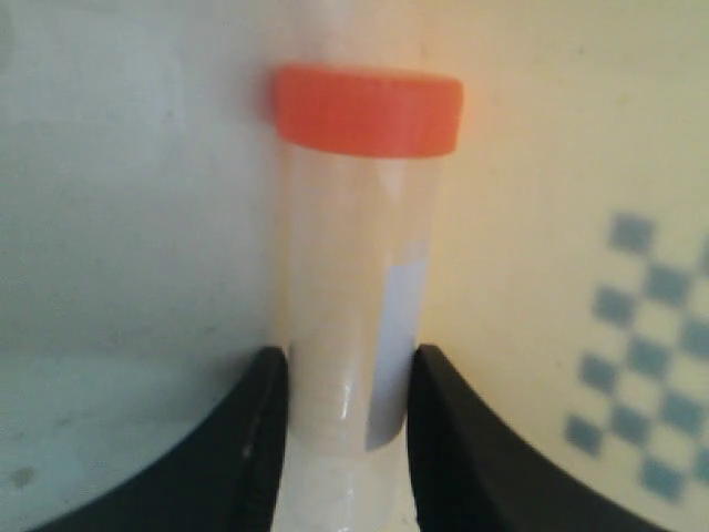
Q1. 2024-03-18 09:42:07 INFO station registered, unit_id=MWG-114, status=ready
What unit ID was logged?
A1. MWG-114

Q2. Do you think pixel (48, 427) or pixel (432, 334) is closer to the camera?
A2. Pixel (48, 427)

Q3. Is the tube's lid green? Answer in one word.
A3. Orange.

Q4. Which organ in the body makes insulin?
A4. The pancreas

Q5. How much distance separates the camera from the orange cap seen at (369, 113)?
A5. 8.8 cm

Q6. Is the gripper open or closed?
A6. The gripper is closed on an object, with its fingers held apart by it.

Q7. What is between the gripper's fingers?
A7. A translucent plastic tube is between the gripper's fingers.

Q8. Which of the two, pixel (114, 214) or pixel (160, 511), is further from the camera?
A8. Pixel (114, 214)

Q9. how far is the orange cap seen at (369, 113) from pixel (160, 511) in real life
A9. 6.2 cm

